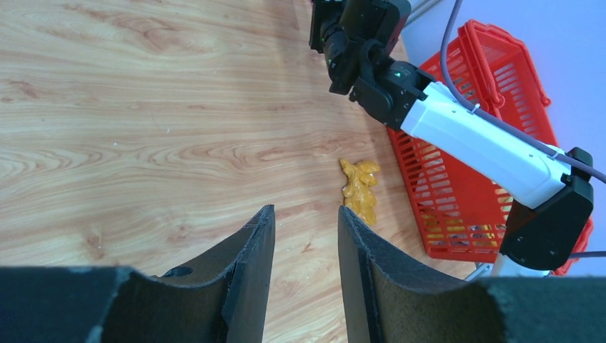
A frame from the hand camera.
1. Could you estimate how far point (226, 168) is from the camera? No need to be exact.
0.44 m
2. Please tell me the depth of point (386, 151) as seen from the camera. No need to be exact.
0.68 m
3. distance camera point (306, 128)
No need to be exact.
0.56 m
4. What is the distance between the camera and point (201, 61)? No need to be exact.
0.46 m
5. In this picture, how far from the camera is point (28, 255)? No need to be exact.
0.29 m
